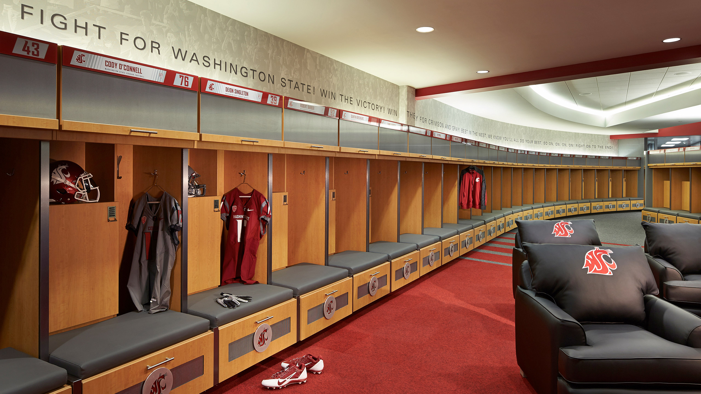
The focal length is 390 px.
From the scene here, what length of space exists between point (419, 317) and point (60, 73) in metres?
3.25

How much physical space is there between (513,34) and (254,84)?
8.18 ft

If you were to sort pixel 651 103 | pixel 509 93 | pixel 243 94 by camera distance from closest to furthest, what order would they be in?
1. pixel 243 94
2. pixel 509 93
3. pixel 651 103

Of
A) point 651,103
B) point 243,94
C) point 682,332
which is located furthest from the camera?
point 651,103

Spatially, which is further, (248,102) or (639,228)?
(639,228)

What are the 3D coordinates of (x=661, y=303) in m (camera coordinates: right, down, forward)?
(1.82, 0.62, 2.30)

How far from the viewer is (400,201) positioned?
562 centimetres

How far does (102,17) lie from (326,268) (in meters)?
2.46

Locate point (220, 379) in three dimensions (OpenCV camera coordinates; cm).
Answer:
(-76, 107, 229)

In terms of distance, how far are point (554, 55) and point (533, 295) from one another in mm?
3153

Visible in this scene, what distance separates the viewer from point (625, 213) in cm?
1303

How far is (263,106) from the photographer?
283 centimetres

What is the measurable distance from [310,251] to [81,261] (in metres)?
1.95

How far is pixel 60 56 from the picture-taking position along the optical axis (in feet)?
5.77

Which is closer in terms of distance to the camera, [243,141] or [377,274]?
[243,141]

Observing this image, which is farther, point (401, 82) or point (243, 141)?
point (401, 82)

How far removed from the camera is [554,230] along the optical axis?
3.35 meters

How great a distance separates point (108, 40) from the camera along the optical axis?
8.07 feet

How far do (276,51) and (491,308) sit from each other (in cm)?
330

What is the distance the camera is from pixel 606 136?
14.3 metres

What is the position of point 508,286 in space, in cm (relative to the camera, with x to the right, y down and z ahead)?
(191, 107, 472)

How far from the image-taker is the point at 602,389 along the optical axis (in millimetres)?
1912

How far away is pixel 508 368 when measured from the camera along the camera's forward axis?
2.70m
